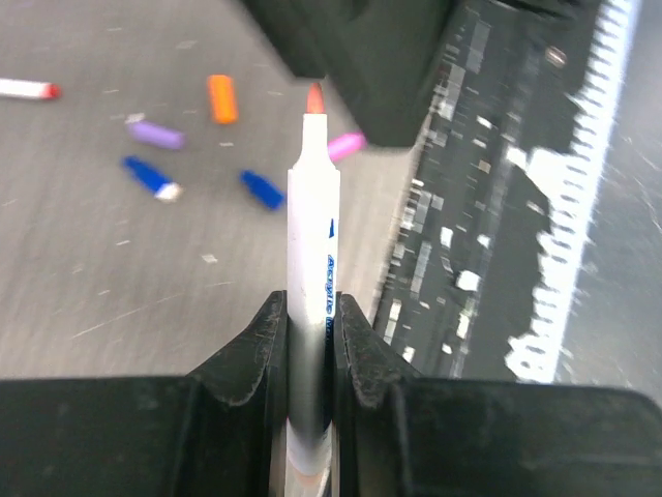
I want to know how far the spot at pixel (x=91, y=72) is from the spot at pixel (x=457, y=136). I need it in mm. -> The distance is about 256 millimetres.
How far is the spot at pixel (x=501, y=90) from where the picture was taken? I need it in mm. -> Estimated at 326 millimetres.
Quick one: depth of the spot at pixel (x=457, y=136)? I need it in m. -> Its depth is about 0.319 metres.
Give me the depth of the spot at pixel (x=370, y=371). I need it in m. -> Estimated at 0.082 metres.
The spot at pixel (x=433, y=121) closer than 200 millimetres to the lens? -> Nope
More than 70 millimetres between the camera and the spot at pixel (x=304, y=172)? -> Yep
